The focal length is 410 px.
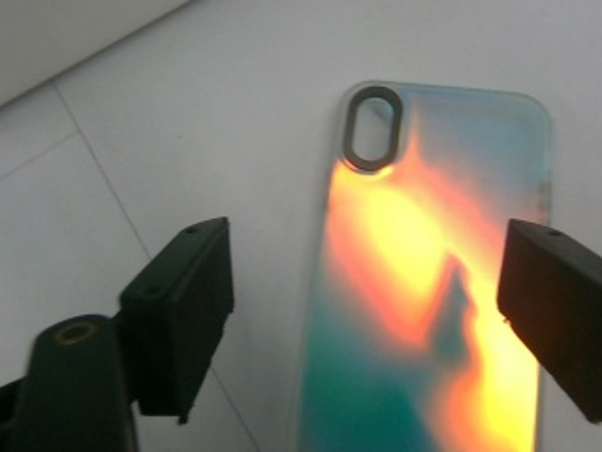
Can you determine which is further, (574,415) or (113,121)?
(113,121)

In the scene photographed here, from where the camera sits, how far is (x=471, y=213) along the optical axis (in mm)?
141

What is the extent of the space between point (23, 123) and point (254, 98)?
0.308 ft

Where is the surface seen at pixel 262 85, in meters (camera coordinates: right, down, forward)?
(-0.015, -0.055, 0.162)

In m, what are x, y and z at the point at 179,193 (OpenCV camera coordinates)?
(-0.045, -0.012, 0.156)

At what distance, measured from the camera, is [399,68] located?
0.157 m

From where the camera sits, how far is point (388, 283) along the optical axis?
139mm

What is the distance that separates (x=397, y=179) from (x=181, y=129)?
0.085 metres

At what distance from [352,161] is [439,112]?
0.038 meters

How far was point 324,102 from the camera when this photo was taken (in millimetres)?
157

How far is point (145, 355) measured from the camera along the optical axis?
0.221 ft

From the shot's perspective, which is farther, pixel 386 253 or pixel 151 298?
pixel 386 253

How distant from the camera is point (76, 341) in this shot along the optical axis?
0.064 metres

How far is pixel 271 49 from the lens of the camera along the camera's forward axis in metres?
0.165

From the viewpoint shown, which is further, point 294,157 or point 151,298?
point 294,157

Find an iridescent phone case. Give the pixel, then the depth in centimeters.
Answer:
[429,283], 13.8 centimeters

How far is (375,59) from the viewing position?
0.159m

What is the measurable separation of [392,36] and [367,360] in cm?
12.4
